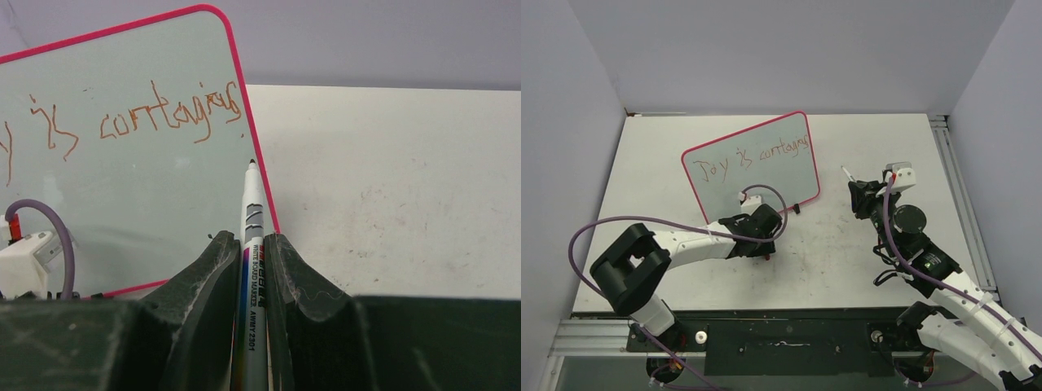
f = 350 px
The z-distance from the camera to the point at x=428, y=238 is 17.0 in.
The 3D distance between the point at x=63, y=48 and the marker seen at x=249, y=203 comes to 11.4 in.
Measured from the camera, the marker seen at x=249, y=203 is 6.1 in away.
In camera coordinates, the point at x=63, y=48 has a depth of 13.0 in.
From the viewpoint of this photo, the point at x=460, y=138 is 20.6 in away.
